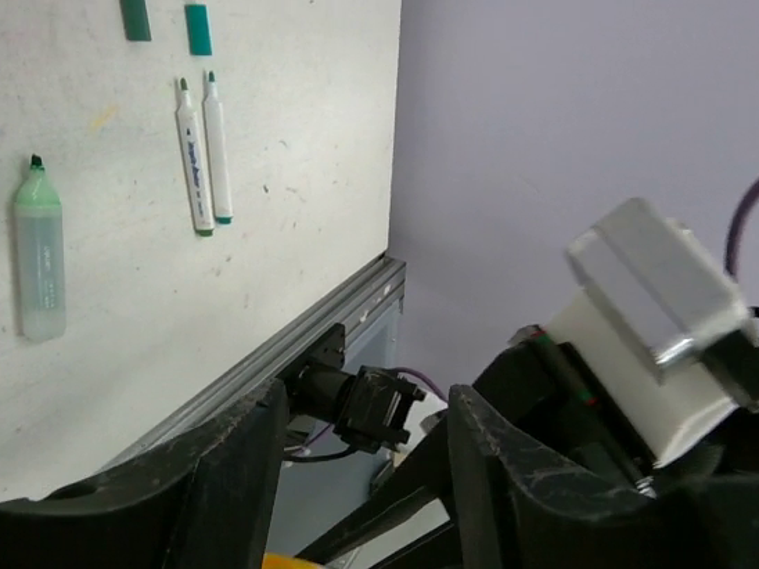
The real-world length of the pale-green highlighter comes to approximately 10 cm.
The photo places the metal rail at a depth of 59 cm.
In camera coordinates, the pale-green highlighter has a depth of 29 cm.
